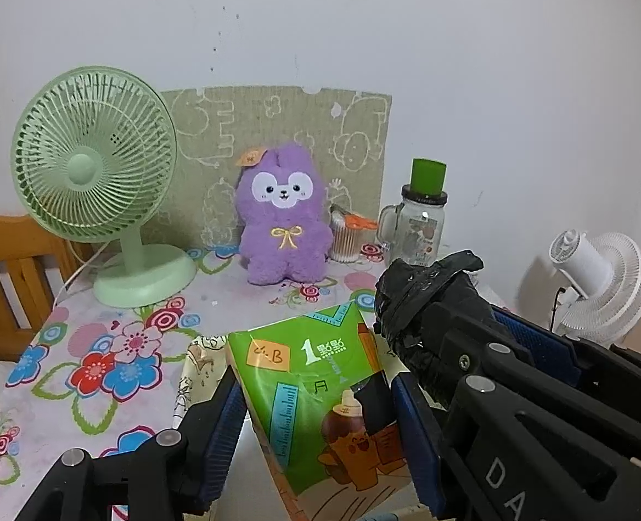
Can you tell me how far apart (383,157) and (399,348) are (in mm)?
496

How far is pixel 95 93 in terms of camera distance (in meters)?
0.266

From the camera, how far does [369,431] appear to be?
9.5 cm

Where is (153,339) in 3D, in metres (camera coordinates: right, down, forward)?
(-0.204, 0.093, 0.368)

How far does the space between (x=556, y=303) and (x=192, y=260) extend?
75.7cm

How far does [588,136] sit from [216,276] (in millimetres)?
911

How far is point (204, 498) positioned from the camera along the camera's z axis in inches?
2.38

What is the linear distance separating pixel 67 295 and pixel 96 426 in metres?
0.286

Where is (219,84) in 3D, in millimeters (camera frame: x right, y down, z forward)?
(-161, -288, 477)

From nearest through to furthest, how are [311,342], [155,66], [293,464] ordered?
[293,464] < [311,342] < [155,66]

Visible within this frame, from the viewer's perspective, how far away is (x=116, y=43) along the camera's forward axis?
399 mm

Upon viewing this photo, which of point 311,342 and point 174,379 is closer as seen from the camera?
point 311,342

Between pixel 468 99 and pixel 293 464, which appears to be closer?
pixel 293 464

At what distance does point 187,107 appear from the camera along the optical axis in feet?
1.588

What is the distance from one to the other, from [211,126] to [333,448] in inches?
21.06

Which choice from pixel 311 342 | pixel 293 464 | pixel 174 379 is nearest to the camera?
pixel 293 464

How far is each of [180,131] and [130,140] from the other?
21.8 centimetres

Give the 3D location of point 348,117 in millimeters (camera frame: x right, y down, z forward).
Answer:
(48, -245, 540)

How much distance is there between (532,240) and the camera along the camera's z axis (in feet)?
2.365

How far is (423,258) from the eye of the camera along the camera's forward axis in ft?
1.665

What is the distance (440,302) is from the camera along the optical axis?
5.03 inches

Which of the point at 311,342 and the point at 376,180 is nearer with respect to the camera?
the point at 311,342

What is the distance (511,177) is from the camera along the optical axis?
2.086 feet
